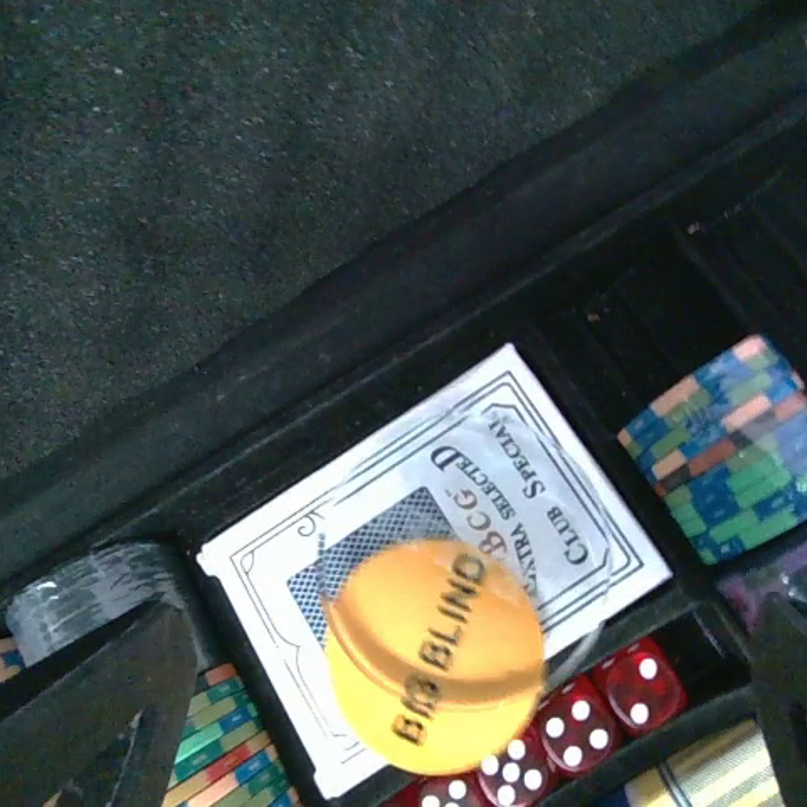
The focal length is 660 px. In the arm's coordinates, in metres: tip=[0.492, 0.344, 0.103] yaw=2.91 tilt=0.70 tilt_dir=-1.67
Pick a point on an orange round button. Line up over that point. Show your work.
Orange round button: pixel (436, 634)
Going straight down, the gripper lands at: (494, 618)
Error right in the image ~ -0.012 m
Error up in the image ~ -0.004 m
Image right, in the arm's axes = (cos(yaw), sin(yaw)) = (cos(2.91), sin(2.91)) = (-0.973, 0.230)
Image up, in the arm's axes = (-sin(yaw), cos(yaw)) = (-0.230, -0.973)
Move = error right * image right + error up * image up = -0.012 * (-0.973, 0.230) + (-0.004) * (-0.230, -0.973) = (0.013, 0.001) m
Target = tip + move = (0.492, 0.344) + (0.013, 0.001) = (0.505, 0.345) m
Length of the move = sqrt(0.013**2 + 0.001**2) = 0.013 m
Lined up before moving (within 0.02 m)? 0.013 < 0.02, so yes
